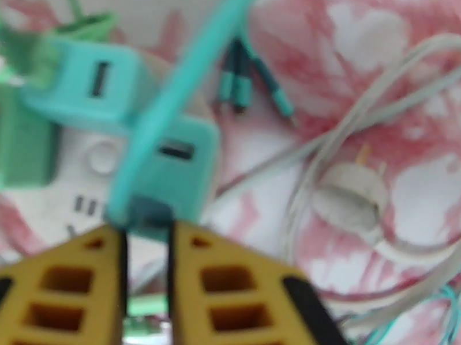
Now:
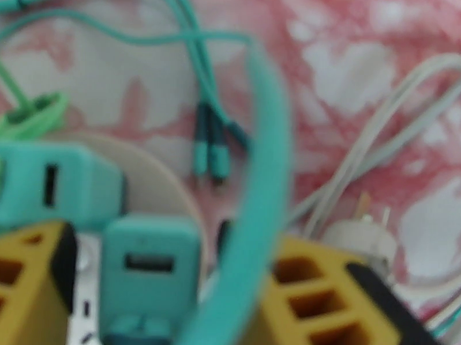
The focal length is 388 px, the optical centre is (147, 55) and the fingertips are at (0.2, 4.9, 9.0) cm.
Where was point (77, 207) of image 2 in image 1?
[119, 99]
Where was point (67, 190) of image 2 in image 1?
[113, 84]
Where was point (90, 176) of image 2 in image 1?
[134, 74]
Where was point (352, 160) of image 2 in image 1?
[357, 111]
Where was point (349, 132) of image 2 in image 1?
[359, 87]
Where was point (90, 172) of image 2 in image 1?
[135, 71]
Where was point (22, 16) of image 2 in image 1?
out of view
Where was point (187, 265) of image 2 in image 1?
[205, 155]
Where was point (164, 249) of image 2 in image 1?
[188, 138]
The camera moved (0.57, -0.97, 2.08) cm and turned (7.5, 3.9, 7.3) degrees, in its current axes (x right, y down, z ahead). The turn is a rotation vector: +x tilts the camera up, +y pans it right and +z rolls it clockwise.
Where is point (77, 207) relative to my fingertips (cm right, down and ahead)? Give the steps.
In image 1: (119, 99)
Lens distortion: too large to triangulate
Depth: about 9.6 cm
Right of the camera: about -1.9 cm
Down from the camera: about 4.1 cm
From the fingertips = (right, down, depth) - fingertips = (-1.9, 4.1, 9.6) - (0.2, 4.9, 9.0) = (-2.1, -0.8, 0.6) cm
Is that point where the fingertips would close? maybe
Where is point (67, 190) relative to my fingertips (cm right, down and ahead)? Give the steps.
In image 1: (113, 84)
Lens distortion: too large to triangulate
Depth: about 9.8 cm
Right of the camera: about -2.1 cm
Down from the camera: about 3.7 cm
From the fingertips = (right, down, depth) - fingertips = (-2.1, 3.7, 9.8) - (0.2, 4.9, 9.0) = (-2.3, -1.2, 0.8) cm
Is that point where the fingertips would close? maybe
